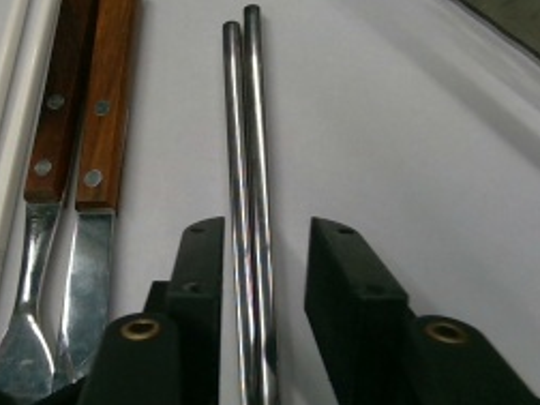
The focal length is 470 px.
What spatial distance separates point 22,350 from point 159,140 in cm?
8.0

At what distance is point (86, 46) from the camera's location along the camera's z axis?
17.0 cm

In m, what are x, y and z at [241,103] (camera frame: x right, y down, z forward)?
(-0.011, -0.034, 0.164)

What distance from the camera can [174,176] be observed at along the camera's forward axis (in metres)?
0.154

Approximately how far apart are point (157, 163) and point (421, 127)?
88 millimetres

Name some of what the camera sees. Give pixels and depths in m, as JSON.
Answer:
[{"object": "metal chopsticks", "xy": [249, 157], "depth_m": 0.155}]

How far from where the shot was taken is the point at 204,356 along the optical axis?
0.073m

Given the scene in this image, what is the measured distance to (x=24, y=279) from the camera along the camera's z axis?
0.450ft

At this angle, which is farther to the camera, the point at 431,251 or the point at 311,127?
the point at 311,127

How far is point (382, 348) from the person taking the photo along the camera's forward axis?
0.073 meters

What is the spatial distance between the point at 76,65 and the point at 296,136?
0.276ft

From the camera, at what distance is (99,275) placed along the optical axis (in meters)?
0.137

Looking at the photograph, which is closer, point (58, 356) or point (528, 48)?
point (58, 356)

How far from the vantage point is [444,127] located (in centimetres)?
15.7

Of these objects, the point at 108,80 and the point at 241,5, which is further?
the point at 241,5

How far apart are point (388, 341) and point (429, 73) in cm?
11.9

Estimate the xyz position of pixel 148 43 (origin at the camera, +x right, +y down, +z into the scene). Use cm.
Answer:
(-4.7, -6.2, 18.0)

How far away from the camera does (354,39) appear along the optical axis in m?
0.175
